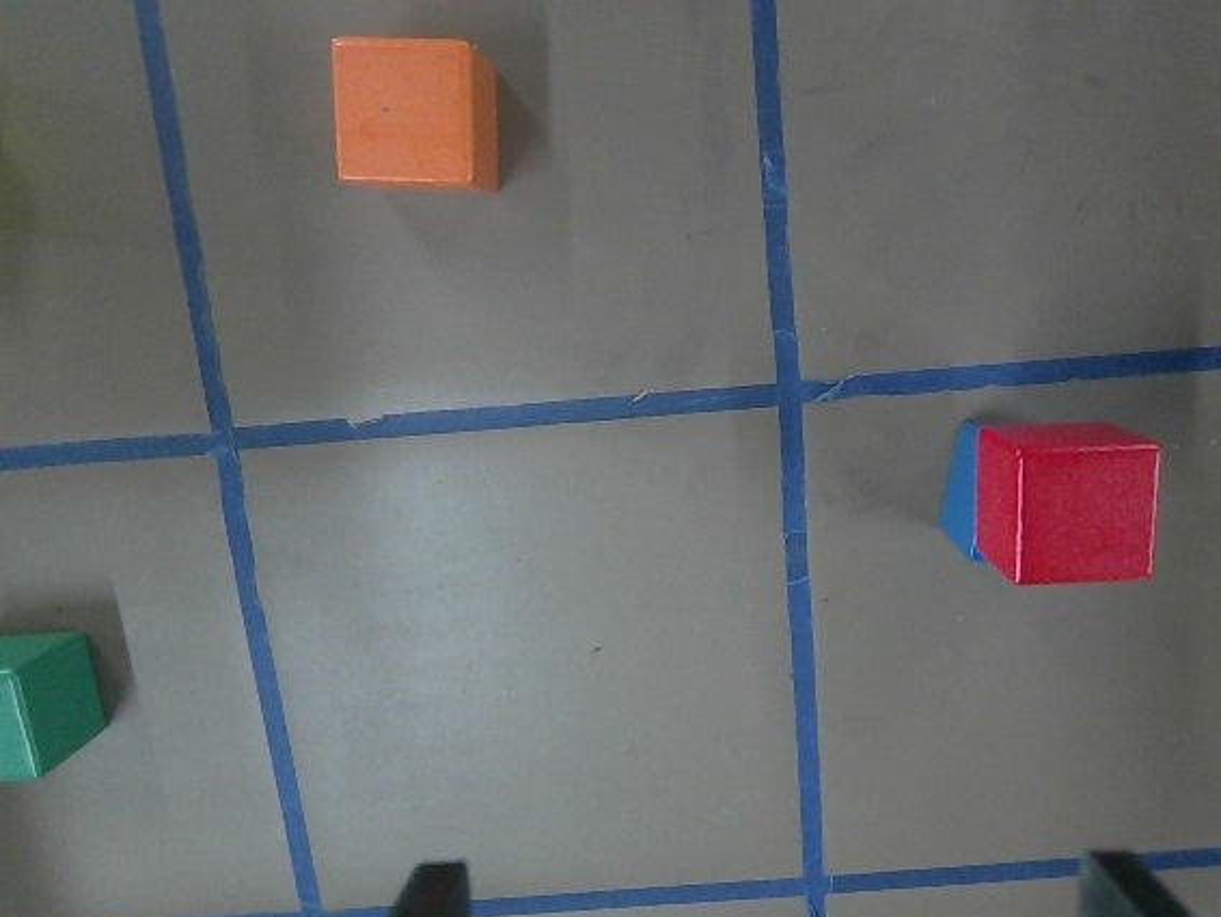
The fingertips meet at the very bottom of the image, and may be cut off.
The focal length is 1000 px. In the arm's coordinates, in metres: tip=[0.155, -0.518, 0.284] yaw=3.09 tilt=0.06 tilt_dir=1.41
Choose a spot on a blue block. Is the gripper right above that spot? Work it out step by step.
Blue block: pixel (961, 497)
Spot straight below the gripper: (727, 536)
Offset right in the picture ≈ 0.096 m
Offset up in the picture ≈ 0.019 m
Picture right, in the arm's axes = (cos(yaw), sin(yaw)) = (cos(3.09), sin(3.09)) = (-0.999, 0.052)
Picture up, in the arm's axes = (-sin(yaw), cos(yaw)) = (-0.052, -0.999)
Move = offset right × picture right + offset up × picture up = 0.096 × (-0.999, 0.052) + 0.019 × (-0.052, -0.999) = (-0.097, -0.014) m
Goal = tip + move = (0.155, -0.518) + (-0.097, -0.014) = (0.058, -0.532) m
Distance to move = √((-0.097)² + (-0.014)²) = 0.098 m
Lined up (within 0.02 m)? 0.098 ≥ 0.02, so no
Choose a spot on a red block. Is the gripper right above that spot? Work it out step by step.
Red block: pixel (1066, 490)
Spot straight below the gripper: (727, 536)
Offset right in the picture ≈ 0.114 m
Offset up in the picture ≈ 0.032 m
Picture right, in the arm's axes = (cos(yaw), sin(yaw)) = (cos(3.09), sin(3.09)) = (-0.999, 0.052)
Picture up, in the arm's axes = (-sin(yaw), cos(yaw)) = (-0.052, -0.999)
Move = offset right × picture right + offset up × picture up = 0.114 × (-0.999, 0.052) + 0.032 × (-0.052, -0.999) = (-0.116, -0.026) m
Goal = tip + move = (0.155, -0.518) + (-0.116, -0.026) = (0.039, -0.544) m
Distance to move = √((-0.116)² + (-0.026)²) = 0.119 m
Lined up (within 0.02 m)? 0.119 ≥ 0.02, so no
